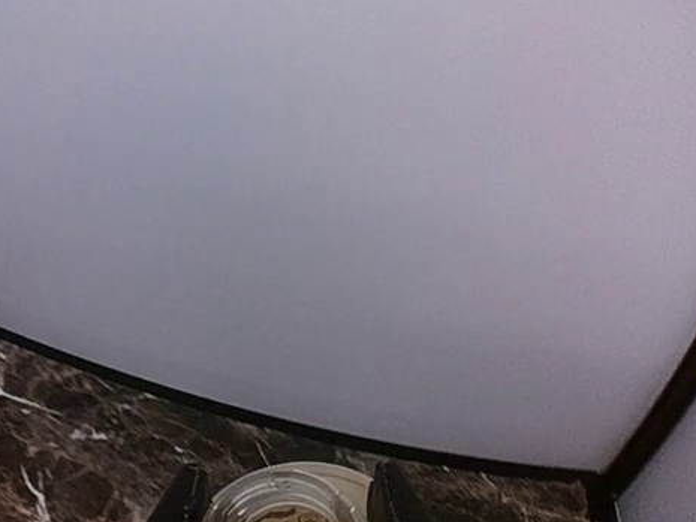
estimated 3D distance, pixel (175,11) to pixel (404,156) (m)	0.243
pixel (404,156) distance from lens (m)	0.441
closer to viewer pixel (690,184) vs pixel (53,434)	pixel (690,184)
farther of pixel (623,386) and pixel (330,115)	pixel (623,386)
pixel (175,11) camera range (m)	0.400
lens-to-pixel (337,84) distance (m)	0.418
line length pixel (623,386) to pixel (330,115) (m)	0.448
